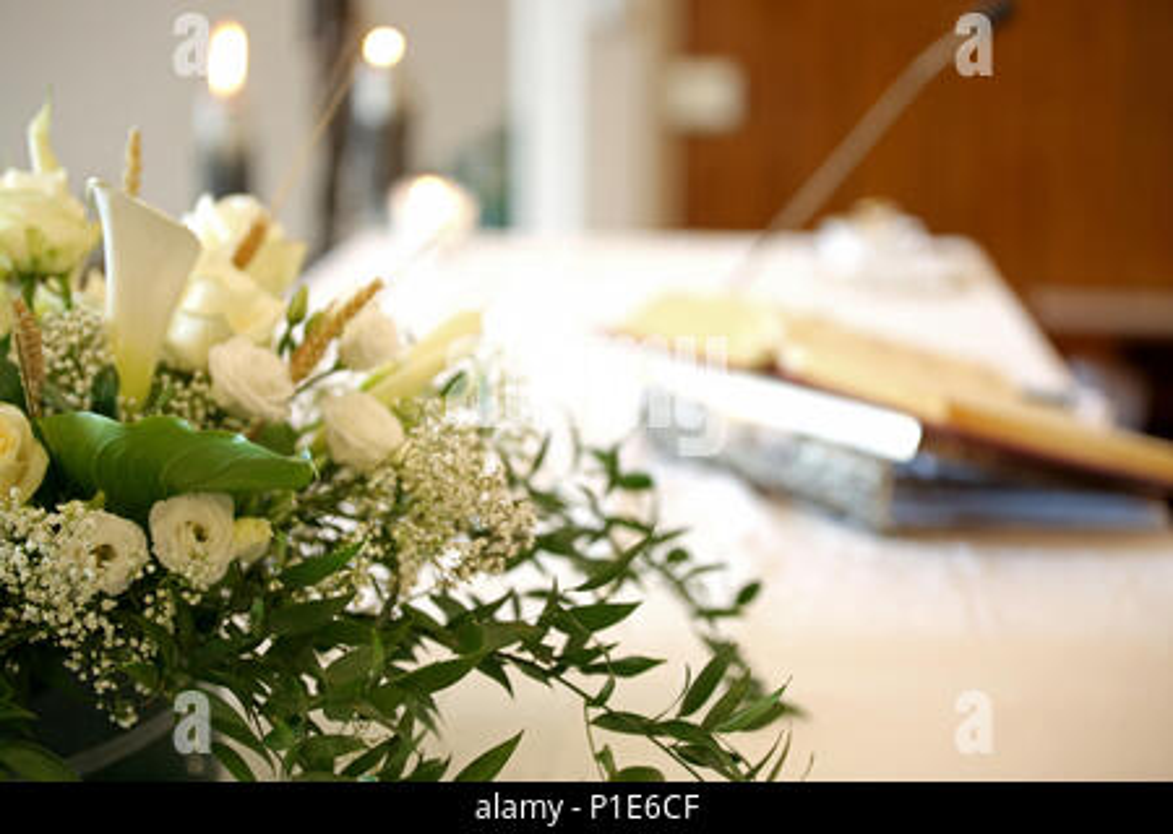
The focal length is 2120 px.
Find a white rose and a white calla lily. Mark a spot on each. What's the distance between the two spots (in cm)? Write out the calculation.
White rose: at (194, 535), depth ≈ 102.8 cm
White calla lily: at (142, 282), depth ≈ 108.0 cm
Gap in the image plane ≈ 13.1 cm
Depth gap = 108.0 − 102.8 = 5.2 cm
Distance = √(gap in the image plane² + depth gap²) = √(13.1² + 5.2²) = 14.1 cm
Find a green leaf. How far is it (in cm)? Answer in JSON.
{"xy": [162, 460], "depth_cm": 101.7}
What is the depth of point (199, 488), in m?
1.03
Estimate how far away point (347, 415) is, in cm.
109.4
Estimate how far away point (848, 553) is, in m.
1.59
